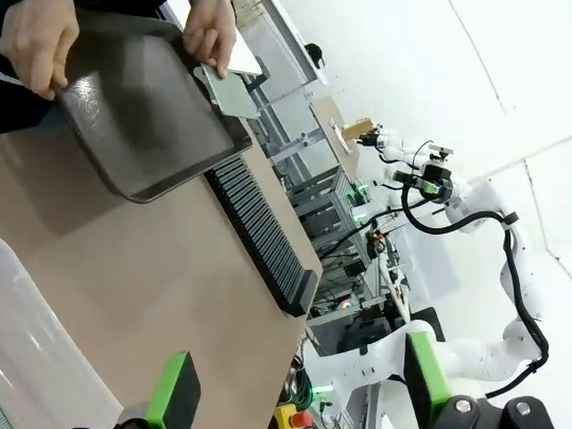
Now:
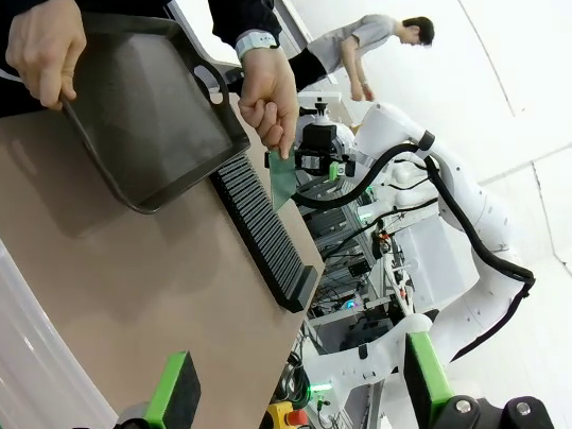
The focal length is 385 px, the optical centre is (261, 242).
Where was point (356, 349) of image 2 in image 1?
[356, 351]
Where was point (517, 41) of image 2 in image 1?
[507, 40]
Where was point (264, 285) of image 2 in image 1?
[266, 290]
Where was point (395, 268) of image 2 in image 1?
[390, 267]
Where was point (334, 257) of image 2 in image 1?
[330, 258]
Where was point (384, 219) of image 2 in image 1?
[378, 219]
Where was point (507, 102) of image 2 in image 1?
[498, 100]
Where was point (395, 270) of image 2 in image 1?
[390, 269]
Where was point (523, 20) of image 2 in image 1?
[513, 18]
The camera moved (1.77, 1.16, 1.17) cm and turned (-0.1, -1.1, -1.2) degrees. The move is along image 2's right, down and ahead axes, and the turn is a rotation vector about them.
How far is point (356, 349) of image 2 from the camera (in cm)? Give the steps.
In image 1: (356, 351)
Lens distortion: small
With the camera's turn undone = (356, 351) rotated by (0.1, 1.1, 1.2) degrees = (362, 353)
Parallax in x = 362 - 356 = 6 px, too small to triangulate
Depth ≈ 102.8 cm
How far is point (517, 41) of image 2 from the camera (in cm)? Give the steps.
In image 1: (507, 40)
Lens distortion: too large to triangulate
Depth ≈ 303.4 cm
